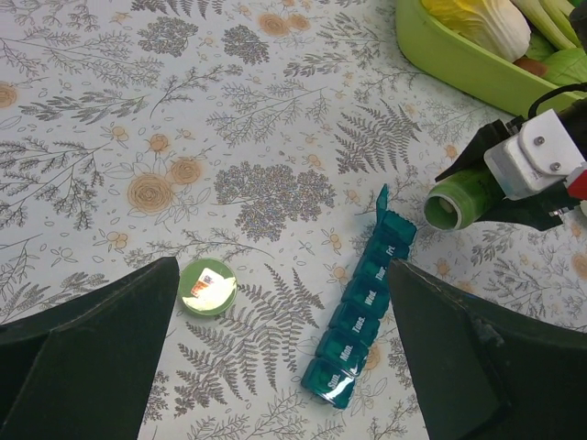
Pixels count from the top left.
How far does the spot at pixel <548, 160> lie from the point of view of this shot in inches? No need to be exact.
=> 9 inches.
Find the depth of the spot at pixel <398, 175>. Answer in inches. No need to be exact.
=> 17 inches.
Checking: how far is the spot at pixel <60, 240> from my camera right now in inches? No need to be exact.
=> 12 inches.
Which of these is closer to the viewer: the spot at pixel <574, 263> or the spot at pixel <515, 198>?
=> The spot at pixel <515, 198>.
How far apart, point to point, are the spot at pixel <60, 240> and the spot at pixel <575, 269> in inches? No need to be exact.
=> 24 inches.
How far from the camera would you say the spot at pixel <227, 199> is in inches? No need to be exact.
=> 14 inches.
